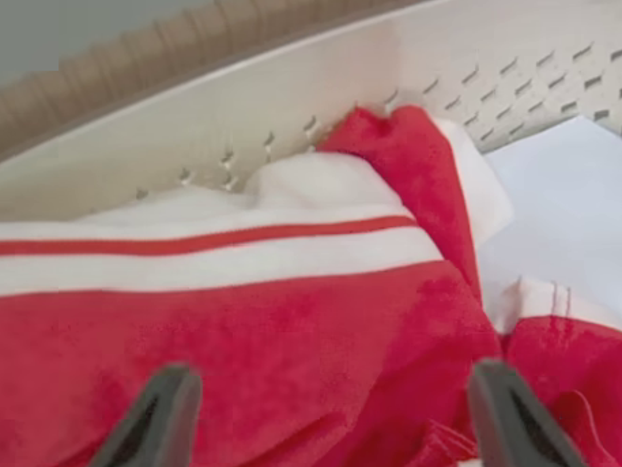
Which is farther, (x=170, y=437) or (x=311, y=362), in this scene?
(x=311, y=362)

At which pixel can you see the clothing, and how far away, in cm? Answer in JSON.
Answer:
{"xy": [264, 339], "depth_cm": 13.6}

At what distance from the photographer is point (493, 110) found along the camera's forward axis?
0.227 m

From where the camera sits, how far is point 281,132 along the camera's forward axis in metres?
0.188

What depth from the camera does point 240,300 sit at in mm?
138

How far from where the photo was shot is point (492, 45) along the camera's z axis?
0.654 ft

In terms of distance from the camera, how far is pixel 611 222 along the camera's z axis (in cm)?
23.7

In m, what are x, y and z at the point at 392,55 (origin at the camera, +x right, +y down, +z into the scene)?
(0.022, -0.047, 0.185)

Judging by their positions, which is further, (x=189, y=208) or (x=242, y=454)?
(x=189, y=208)

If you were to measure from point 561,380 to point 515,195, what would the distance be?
0.227 ft

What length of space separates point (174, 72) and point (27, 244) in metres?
0.049

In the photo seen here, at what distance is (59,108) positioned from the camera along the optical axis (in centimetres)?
14.3

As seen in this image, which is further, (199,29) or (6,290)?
(199,29)

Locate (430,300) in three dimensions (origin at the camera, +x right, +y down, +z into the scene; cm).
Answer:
(2.7, 1.5, 15.1)

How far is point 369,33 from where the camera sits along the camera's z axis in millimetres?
173

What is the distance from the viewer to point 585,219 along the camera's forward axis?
0.236m

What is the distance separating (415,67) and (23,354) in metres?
0.131

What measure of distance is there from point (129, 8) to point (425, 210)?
191 millimetres
